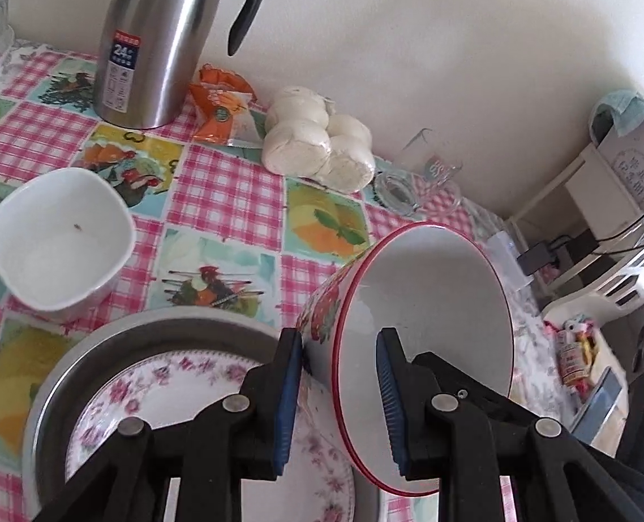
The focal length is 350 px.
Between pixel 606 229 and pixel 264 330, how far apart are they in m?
0.672

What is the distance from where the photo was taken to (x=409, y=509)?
0.263 m

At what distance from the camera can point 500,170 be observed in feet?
2.175

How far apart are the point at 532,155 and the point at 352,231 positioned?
0.500 meters

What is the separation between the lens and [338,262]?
0.393m

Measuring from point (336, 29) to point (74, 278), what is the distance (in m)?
0.462

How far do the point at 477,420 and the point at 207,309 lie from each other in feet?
0.632

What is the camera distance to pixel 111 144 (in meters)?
0.322

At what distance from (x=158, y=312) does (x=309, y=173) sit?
282 millimetres

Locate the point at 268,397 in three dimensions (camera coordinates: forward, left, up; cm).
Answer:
(8.4, 1.4, -3.5)

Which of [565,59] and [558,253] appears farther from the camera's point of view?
[558,253]

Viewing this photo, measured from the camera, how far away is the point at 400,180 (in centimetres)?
49.4

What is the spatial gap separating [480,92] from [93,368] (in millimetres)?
653

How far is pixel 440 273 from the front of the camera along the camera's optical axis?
0.588 feet

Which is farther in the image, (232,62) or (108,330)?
(232,62)

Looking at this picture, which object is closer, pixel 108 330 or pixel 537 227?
pixel 108 330

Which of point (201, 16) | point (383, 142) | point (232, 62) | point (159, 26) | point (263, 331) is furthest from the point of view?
point (383, 142)

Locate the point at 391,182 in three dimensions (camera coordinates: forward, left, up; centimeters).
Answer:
(50.4, -10.4, 11.8)

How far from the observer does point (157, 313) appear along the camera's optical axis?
0.671ft

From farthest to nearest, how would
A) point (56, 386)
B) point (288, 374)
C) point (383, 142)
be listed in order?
point (383, 142) → point (56, 386) → point (288, 374)

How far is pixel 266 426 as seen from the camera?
0.244 feet

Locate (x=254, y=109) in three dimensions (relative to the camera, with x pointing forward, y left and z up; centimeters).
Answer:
(45.3, 9.7, 21.4)

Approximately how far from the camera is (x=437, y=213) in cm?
57.0
